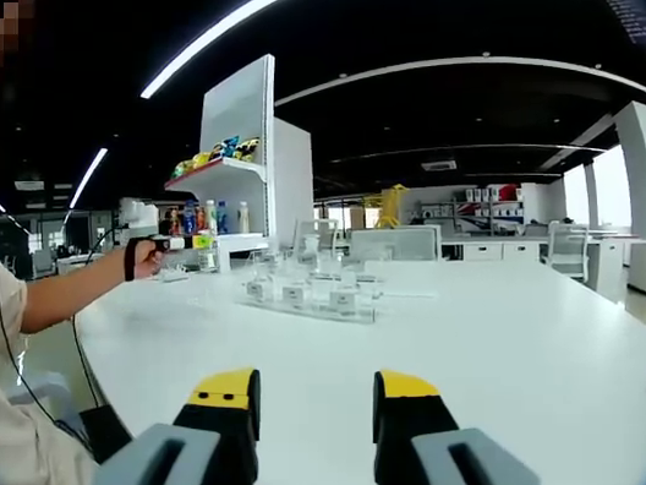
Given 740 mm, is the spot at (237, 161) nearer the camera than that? no
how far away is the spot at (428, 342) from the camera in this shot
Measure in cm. I'd say 32.9 cm.
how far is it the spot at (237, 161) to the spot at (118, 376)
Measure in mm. Somewhere around 1141 mm.
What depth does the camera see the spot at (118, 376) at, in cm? 21.6 cm, roughly.
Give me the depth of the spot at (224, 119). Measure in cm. The spot at (224, 119) sits about 154.4 cm away.
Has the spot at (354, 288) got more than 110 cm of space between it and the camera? no
